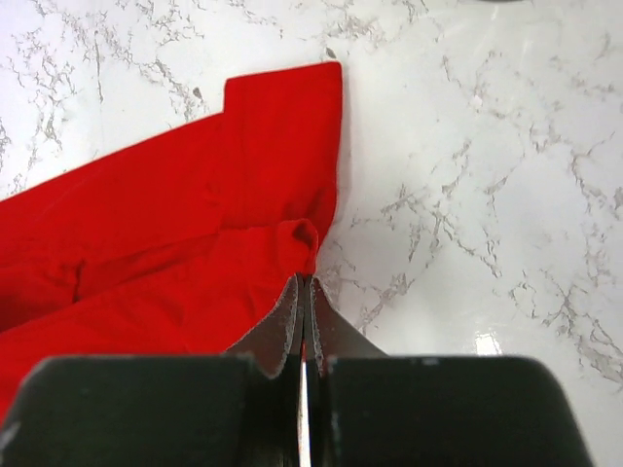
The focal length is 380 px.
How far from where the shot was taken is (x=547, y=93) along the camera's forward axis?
0.25 metres

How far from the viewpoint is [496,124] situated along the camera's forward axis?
0.26m

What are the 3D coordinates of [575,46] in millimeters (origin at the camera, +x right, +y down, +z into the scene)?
(177, -125, 250)

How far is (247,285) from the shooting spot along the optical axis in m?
0.26

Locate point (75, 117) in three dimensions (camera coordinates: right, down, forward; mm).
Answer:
(-249, -125, 401)

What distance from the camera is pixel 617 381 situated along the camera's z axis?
0.664ft

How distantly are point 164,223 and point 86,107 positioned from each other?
19.0cm

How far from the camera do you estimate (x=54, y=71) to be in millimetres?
433

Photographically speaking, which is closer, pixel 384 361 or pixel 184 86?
pixel 384 361

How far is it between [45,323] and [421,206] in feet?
1.03

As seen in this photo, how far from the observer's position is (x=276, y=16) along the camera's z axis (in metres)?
0.34

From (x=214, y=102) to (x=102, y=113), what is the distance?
0.14 metres

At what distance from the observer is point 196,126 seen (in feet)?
1.07

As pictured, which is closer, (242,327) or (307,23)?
(242,327)

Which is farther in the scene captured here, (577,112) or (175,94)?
(175,94)

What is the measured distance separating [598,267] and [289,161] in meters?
0.20

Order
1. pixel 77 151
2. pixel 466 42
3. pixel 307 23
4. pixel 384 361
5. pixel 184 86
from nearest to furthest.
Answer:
pixel 384 361
pixel 466 42
pixel 307 23
pixel 184 86
pixel 77 151

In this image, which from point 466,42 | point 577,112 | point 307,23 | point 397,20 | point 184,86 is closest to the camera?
point 577,112

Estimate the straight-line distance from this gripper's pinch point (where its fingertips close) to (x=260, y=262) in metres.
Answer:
0.11

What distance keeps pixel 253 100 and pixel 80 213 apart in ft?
0.63

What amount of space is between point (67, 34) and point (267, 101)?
31.6 cm

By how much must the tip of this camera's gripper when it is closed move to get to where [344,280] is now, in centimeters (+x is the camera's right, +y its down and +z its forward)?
(2.6, 1.1, 11.5)

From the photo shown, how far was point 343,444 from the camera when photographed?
0.100 feet

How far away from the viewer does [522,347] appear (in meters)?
0.22

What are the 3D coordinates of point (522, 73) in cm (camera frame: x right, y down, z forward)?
(14.5, -11.0, 25.7)

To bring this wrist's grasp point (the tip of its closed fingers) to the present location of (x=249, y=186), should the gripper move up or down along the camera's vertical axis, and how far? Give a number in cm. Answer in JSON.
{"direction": "up", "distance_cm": 5.7}

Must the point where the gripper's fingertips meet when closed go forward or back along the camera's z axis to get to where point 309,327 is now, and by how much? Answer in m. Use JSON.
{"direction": "back", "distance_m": 0.053}
